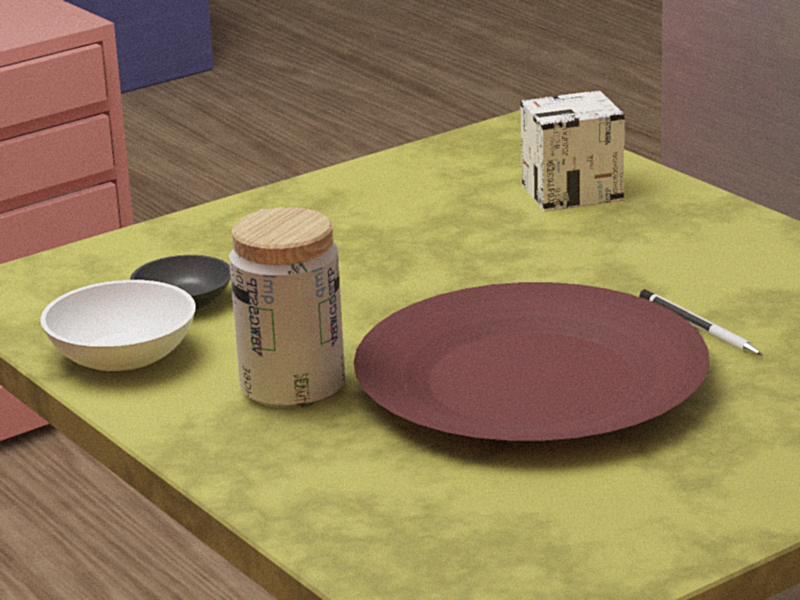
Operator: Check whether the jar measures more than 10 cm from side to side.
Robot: No.
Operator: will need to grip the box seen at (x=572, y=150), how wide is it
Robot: 9 cm wide.
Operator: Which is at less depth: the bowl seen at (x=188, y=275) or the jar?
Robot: The jar.
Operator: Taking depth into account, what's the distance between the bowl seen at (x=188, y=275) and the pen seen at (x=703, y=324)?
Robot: 40 cm
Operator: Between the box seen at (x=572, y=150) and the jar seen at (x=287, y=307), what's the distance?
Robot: ~41 cm
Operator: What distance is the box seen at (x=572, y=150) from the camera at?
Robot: About 181 cm.
